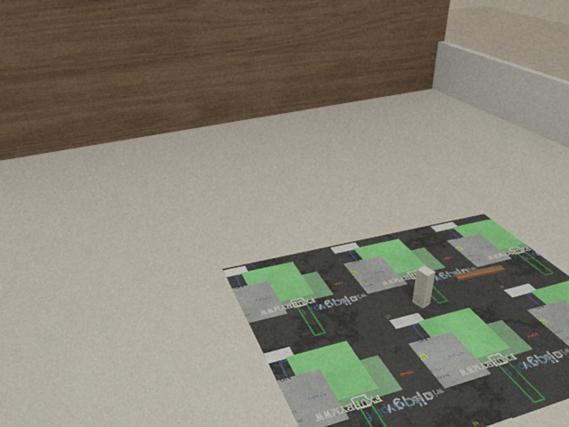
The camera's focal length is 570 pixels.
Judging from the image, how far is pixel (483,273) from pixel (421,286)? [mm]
131
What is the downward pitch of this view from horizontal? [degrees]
30
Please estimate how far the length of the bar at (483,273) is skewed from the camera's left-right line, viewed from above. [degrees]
18
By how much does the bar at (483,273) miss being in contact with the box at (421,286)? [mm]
73
